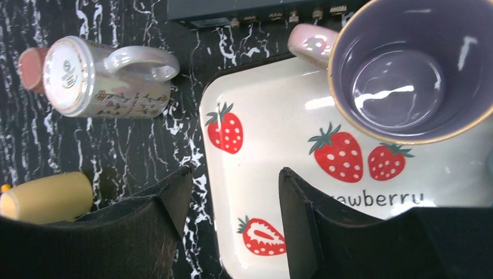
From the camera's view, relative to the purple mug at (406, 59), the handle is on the left.
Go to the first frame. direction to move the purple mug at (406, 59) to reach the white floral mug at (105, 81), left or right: left
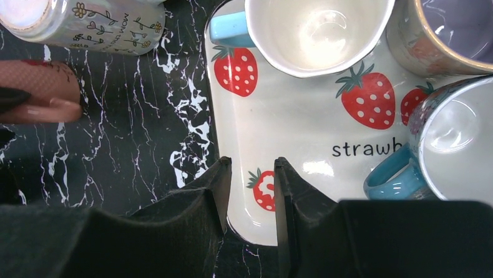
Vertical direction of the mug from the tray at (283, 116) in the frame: up
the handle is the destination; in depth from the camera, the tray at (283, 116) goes closer
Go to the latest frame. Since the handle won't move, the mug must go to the left in the image to meet it.
